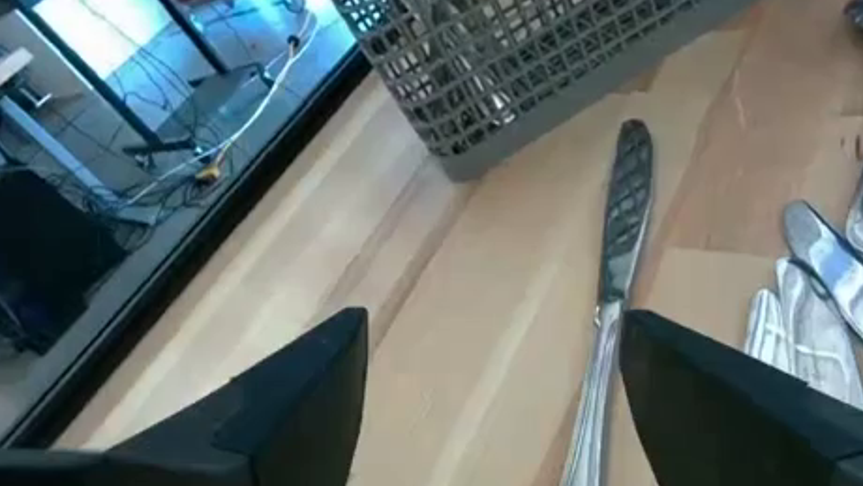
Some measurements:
What forward distance along the tool axis separates the fingertips from the long handle at pixel (618, 269), in centimeters? Leave out the unit.

15.2

How far left or right should I steer the arm to line up with the long handle at pixel (618, 269), in centimeters? Leave out the unit. Count right as positive.

7.5

